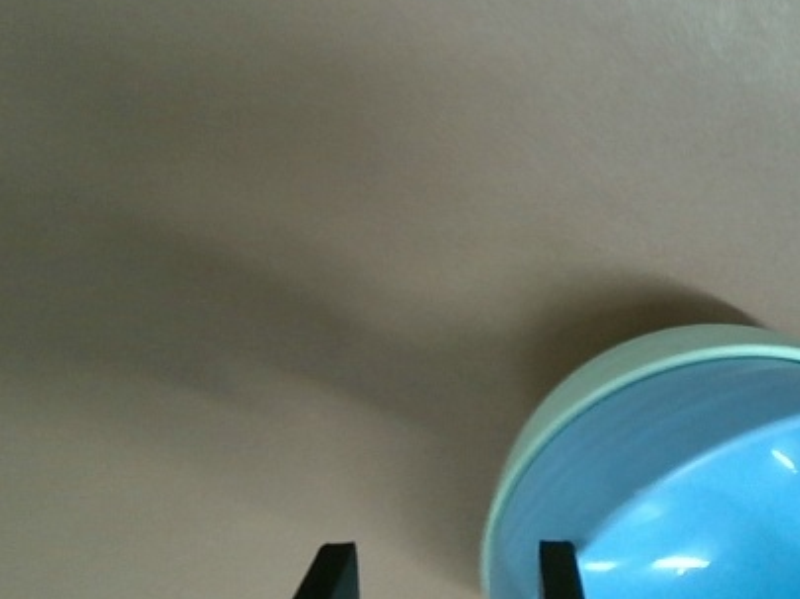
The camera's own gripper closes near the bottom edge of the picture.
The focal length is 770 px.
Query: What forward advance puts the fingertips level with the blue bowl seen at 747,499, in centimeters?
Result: 8.9 centimeters along the approach axis.
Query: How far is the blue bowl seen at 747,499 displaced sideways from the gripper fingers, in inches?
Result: 3.7 inches right, approximately.
